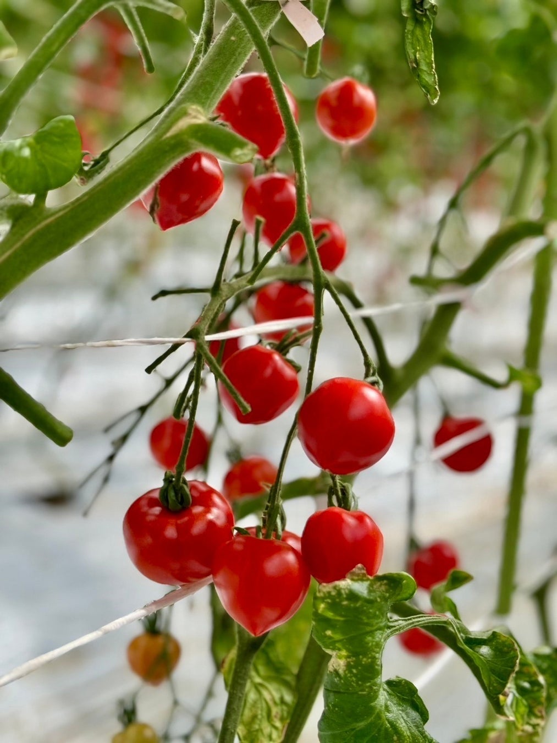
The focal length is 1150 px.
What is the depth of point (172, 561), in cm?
32.9
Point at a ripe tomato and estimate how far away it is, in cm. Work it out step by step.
Location: (177, 535)
Opposite edges: (129, 555), (232, 513)
Size in the image = √((232 - 129)² + (555 - 513)²) = 111 px
True size ≈ 3.2 cm
Depth = focal length · true size / size in the image = 1150 · 3.2 / 111 = 33.2 cm
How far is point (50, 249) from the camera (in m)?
0.298
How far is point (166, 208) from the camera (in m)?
0.334
